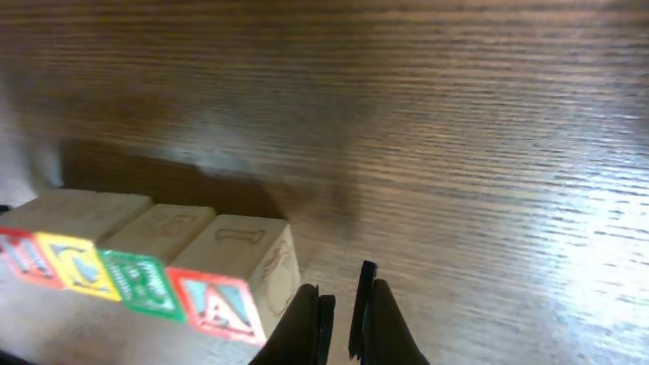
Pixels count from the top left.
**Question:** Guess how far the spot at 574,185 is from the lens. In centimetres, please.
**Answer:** 8.2cm

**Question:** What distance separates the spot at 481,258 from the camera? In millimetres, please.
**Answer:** 100mm

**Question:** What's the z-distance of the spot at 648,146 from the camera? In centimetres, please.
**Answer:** 7.3cm

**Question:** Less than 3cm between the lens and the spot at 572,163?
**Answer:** no

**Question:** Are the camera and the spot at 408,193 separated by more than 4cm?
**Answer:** yes

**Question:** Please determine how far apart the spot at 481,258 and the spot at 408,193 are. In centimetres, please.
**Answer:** 3.1cm

